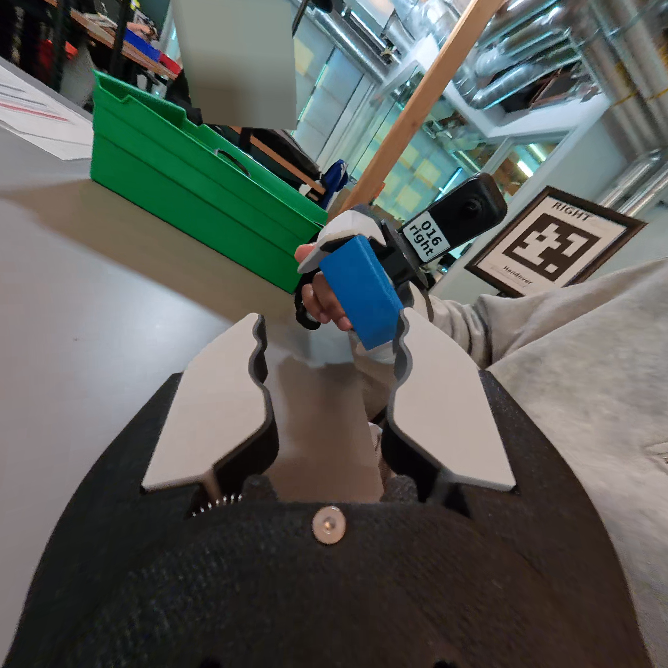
Which one is more in the foreground, pixel (215,530) or pixel (565,61)? Return JSON.
Answer: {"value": "pixel (215,530)"}
Which one is more in the foreground, pixel (143,247) or pixel (351,343)? Return JSON.
Answer: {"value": "pixel (143,247)"}
Which one is more in the foreground, pixel (249,449) or pixel (282,241)? Return JSON.
Answer: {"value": "pixel (249,449)"}
Find the distance between pixel (667,57) and the camera. (Unit: centimetres) Return JSON.
Answer: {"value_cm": 169}
Tell me the distance between pixel (667,57) and pixel (565,61). (Unit: centimetres) Return JSON.
Answer: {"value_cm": 84}
